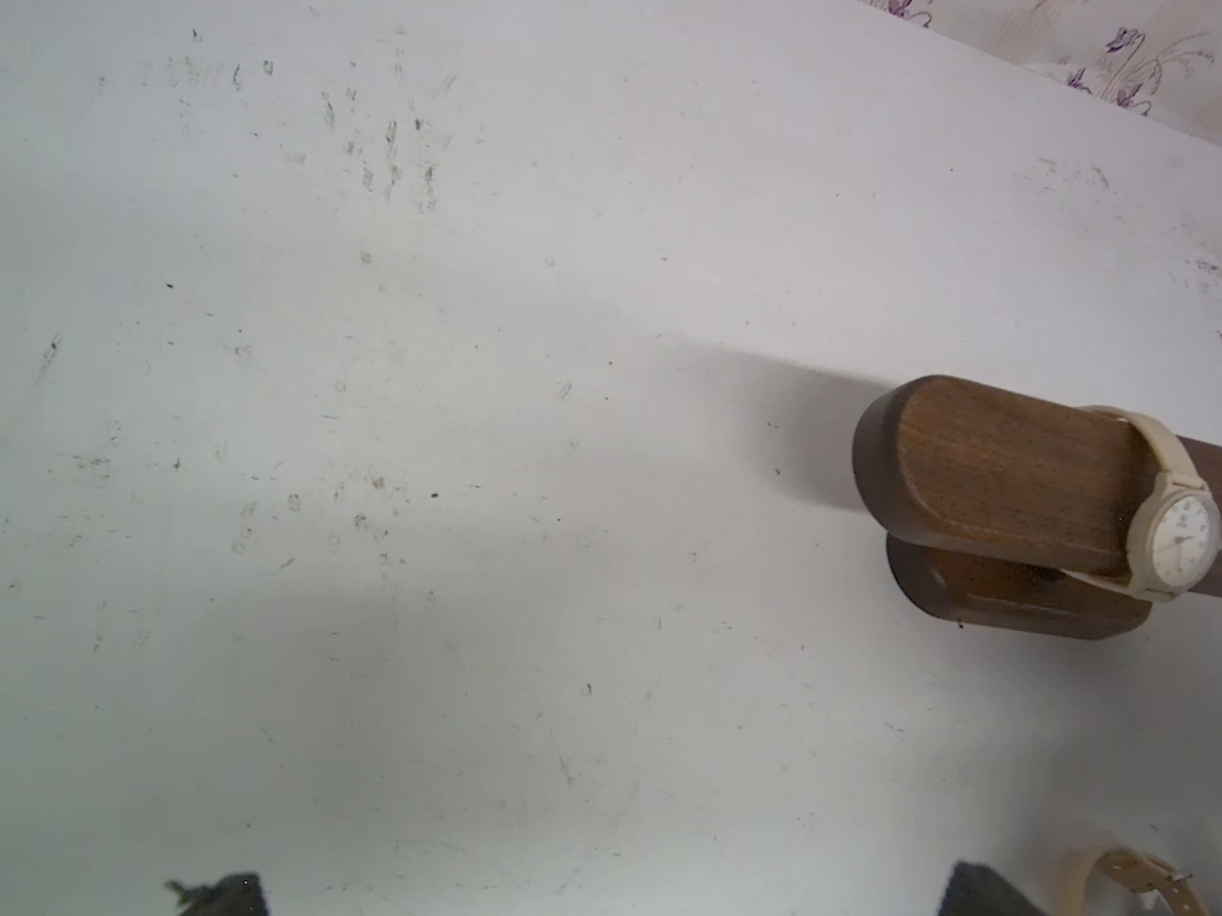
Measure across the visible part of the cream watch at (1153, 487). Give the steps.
Physical size ≈ 5.6 cm
Opposite edges: (1139, 598), (1162, 424)
Size in pixels = √((1162 − 1139)² + (598 − 424)²) = 176 px
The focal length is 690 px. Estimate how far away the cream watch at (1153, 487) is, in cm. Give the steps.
Depth = focal length × physical size / size in pixels = 690 × 5.6 / 176 = 22.0 cm
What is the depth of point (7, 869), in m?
0.171
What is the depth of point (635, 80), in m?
0.367
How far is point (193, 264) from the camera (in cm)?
24.8
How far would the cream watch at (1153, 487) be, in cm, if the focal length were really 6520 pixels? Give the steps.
Depth = focal length × physical size / size in pixels = 6520 × 5.6 / 176 = 207.5 cm
